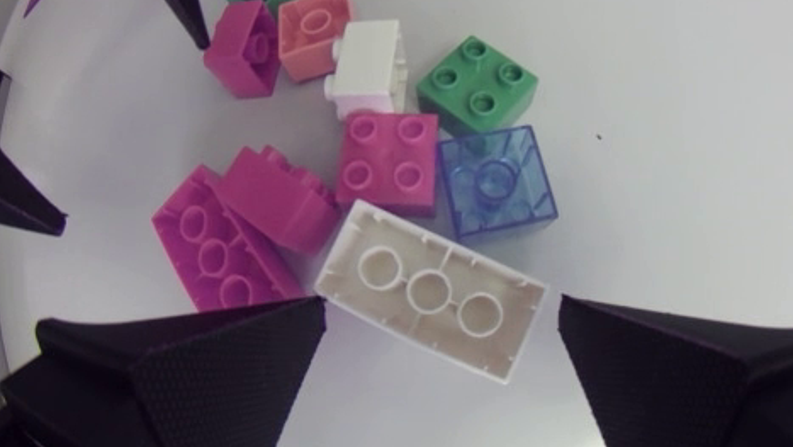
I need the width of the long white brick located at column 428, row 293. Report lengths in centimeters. Roughly 3.0 centimeters
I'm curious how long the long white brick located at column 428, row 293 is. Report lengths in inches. Roughly 2.4 inches
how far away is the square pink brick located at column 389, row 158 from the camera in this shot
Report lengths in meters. Roughly 0.119 meters
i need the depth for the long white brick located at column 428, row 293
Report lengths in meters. Roughly 0.107 meters
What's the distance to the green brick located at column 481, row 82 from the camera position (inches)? Roughly 5.1 inches
